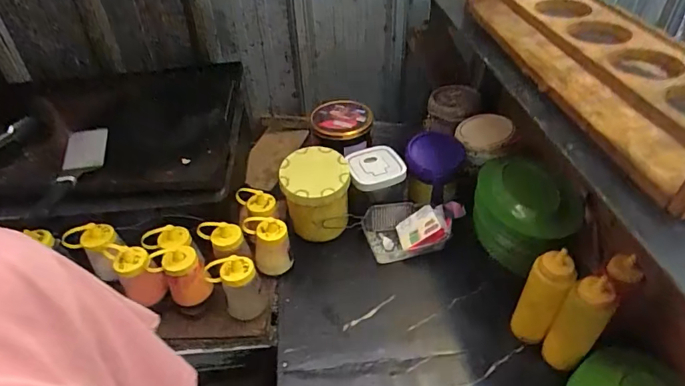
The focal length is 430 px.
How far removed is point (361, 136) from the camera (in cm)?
96.9

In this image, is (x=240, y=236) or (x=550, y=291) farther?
(x=240, y=236)

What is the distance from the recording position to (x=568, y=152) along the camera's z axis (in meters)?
0.543

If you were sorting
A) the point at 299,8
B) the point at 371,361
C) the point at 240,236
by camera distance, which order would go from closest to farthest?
the point at 371,361
the point at 240,236
the point at 299,8

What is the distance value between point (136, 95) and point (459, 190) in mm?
892

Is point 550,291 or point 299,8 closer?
point 550,291

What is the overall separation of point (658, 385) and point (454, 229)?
407 mm

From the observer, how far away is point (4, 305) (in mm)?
216

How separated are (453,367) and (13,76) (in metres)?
1.261

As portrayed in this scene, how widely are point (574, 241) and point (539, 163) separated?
171mm

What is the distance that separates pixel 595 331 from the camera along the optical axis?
597mm

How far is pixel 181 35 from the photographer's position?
1177 millimetres

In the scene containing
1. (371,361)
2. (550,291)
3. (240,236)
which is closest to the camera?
(550,291)

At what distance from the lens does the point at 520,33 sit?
78.2 cm

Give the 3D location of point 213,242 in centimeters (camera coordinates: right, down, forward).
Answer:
(-24.1, 9.2, 79.9)

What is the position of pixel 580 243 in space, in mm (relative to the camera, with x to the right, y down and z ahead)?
(418, 88, 756)

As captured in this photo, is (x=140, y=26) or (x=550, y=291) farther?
(x=140, y=26)

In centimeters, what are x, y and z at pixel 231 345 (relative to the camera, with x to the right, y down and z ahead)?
(-19.6, 26.9, 75.8)

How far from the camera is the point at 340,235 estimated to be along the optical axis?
900 millimetres

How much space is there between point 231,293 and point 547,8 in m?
0.718

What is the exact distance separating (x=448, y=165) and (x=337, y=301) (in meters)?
0.375

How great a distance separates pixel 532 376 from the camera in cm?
66.5

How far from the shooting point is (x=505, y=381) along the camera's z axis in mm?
671
